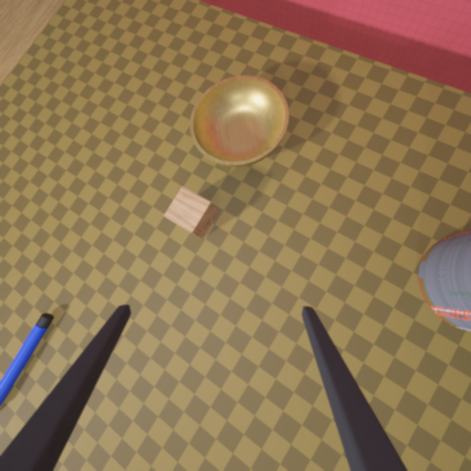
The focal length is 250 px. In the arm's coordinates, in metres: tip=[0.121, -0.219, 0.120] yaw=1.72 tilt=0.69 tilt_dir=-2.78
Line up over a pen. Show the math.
Pen: pixel (24, 355)
Spot straight below the gripper: (248, 296)
Error right in the picture ≈ -0.208 m
Error up in the picture ≈ -0.056 m
Picture right, in the arm's axes = (cos(yaw), sin(yaw)) = (cos(1.72), sin(1.72)) = (-0.149, 0.989)
Picture up, in the arm's axes = (-sin(yaw), cos(yaw)) = (-0.989, -0.149)
Move = error right · picture right + error up · picture up = -0.208 · (-0.149, 0.989) + (-0.056) · (-0.989, -0.149) = (0.086, -0.197) m
Target = tip + move = (0.121, -0.219) + (0.086, -0.197) = (0.207, -0.416) m
Distance to move = √(0.086² + (-0.197)²) = 0.215 m
Lined up before the move (within 0.02 m)? 0.215 ≥ 0.02, so no
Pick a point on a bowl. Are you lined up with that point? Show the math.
Bowl: pixel (239, 121)
Spot straight below the gripper: (248, 296)
Error right in the picture ≈ -0.009 m
Error up in the picture ≈ 0.169 m
Picture right, in the arm's axes = (cos(yaw), sin(yaw)) = (cos(1.72), sin(1.72)) = (-0.149, 0.989)
Picture up, in the arm's axes = (-sin(yaw), cos(yaw)) = (-0.989, -0.149)
Move = error right · picture right + error up · picture up = -0.009 · (-0.149, 0.989) + 0.169 · (-0.989, -0.149) = (-0.166, -0.034) m
Target = tip + move = (0.121, -0.219) + (-0.166, -0.034) = (-0.045, -0.253) m
Distance to move = √((-0.166)² + (-0.034)²) = 0.169 m
Lined up (within 0.02 m)? 0.169 ≥ 0.02, so no
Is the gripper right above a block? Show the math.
Block: pixel (192, 212)
Spot straight below the gripper: (248, 296)
Error right in the picture ≈ -0.044 m
Error up in the picture ≈ 0.069 m
Picture right, in the arm's axes = (cos(yaw), sin(yaw)) = (cos(1.72), sin(1.72)) = (-0.149, 0.989)
Picture up, in the arm's axes = (-sin(yaw), cos(yaw)) = (-0.989, -0.149)
Move = error right · picture right + error up · picture up = -0.044 · (-0.149, 0.989) + 0.069 · (-0.989, -0.149) = (-0.062, -0.054) m
Target = tip + move = (0.121, -0.219) + (-0.062, -0.054) = (0.059, -0.273) m
Distance to move = √((-0.062)² + (-0.054)²) = 0.082 m
Lined up (within 0.02 m)? 0.082 ≥ 0.02, so no
